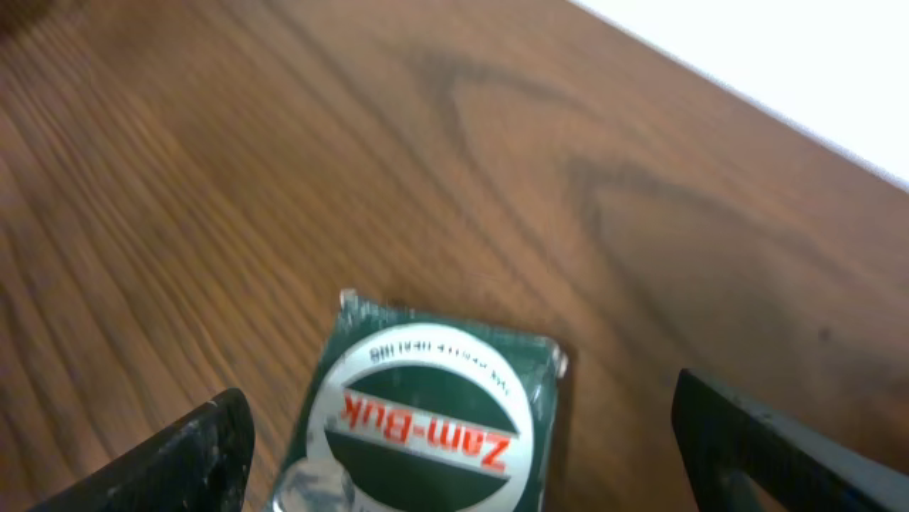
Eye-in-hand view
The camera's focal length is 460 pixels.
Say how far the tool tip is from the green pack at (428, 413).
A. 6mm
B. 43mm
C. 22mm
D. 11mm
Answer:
C. 22mm
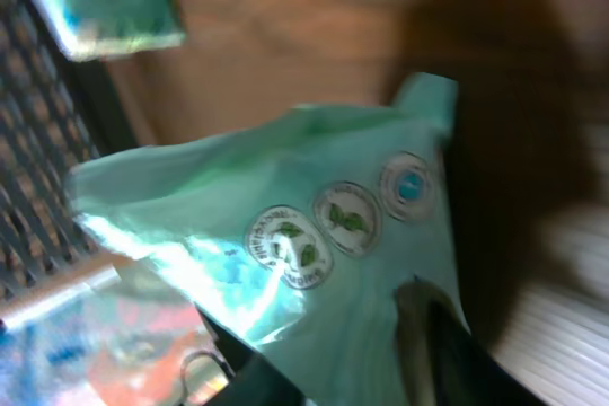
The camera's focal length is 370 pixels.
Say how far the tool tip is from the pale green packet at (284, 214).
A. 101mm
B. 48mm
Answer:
B. 48mm
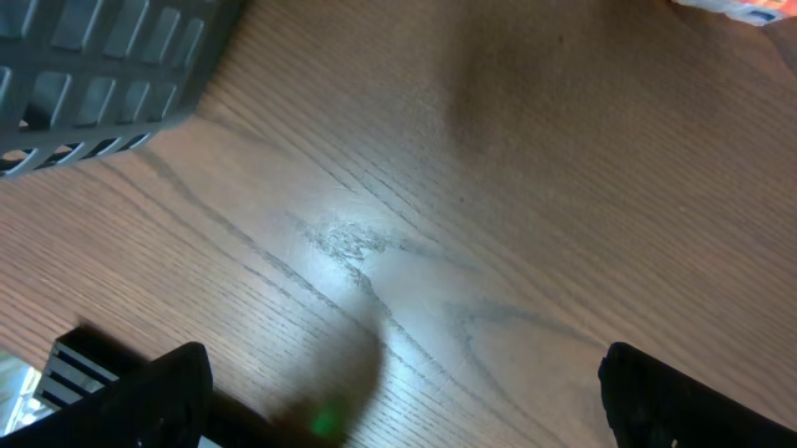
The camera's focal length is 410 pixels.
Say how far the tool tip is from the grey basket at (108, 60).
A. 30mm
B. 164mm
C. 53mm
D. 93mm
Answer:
B. 164mm
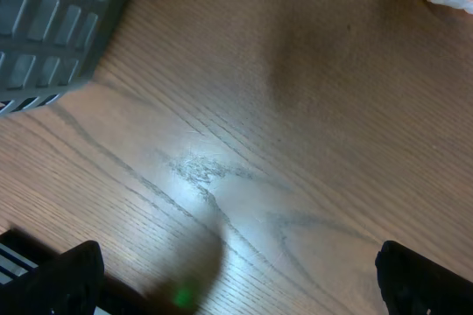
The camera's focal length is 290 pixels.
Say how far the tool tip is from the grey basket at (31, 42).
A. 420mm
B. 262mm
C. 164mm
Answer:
C. 164mm
